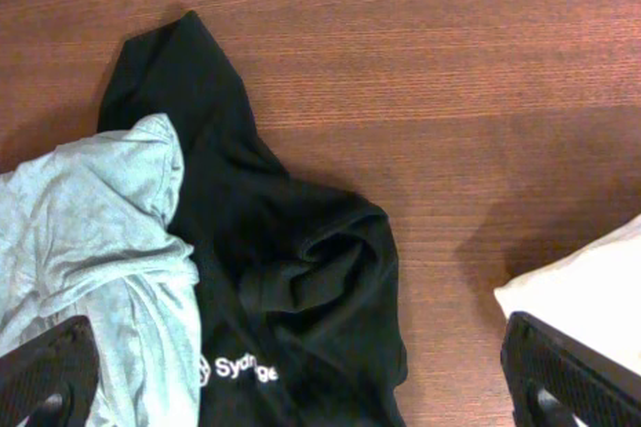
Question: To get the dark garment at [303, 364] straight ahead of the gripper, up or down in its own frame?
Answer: Down

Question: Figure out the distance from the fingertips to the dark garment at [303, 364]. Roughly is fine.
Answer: Approx. 8 inches

